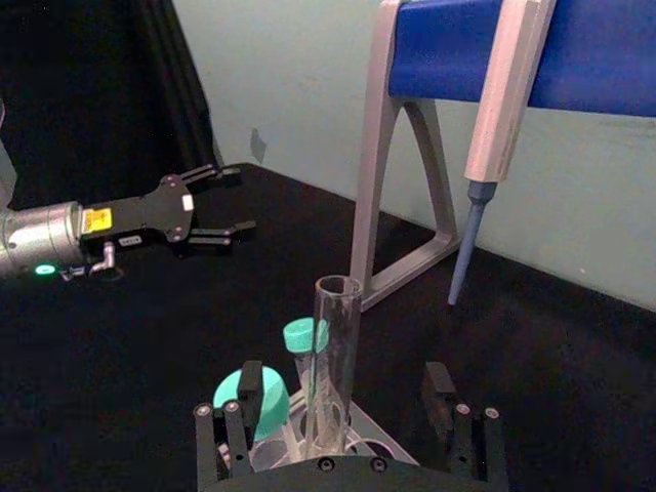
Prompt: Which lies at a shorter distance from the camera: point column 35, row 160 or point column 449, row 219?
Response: point column 449, row 219

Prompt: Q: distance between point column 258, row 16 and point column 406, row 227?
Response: ~41 centimeters

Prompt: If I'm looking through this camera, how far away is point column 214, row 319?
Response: ~43 centimeters

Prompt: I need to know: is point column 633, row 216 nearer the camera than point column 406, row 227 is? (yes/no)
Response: yes

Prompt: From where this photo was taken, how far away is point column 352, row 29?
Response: ~50 centimeters

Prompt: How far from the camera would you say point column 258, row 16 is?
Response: ~64 centimeters

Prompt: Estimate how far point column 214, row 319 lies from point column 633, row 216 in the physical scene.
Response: ~41 centimeters

